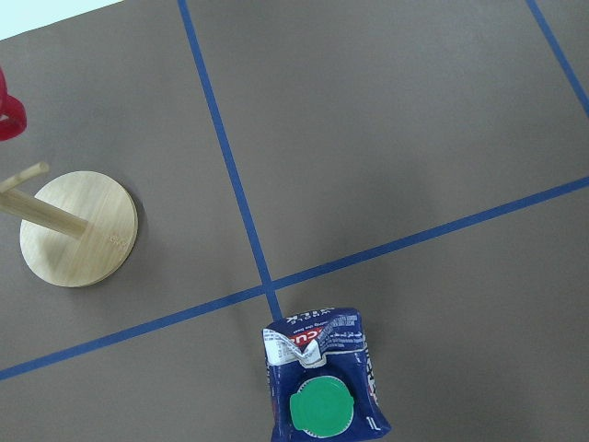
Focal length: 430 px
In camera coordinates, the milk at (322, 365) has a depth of 9.9in.
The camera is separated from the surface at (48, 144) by 19.6in.
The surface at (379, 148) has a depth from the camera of 18.8in.
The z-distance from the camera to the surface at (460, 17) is 20.1in.
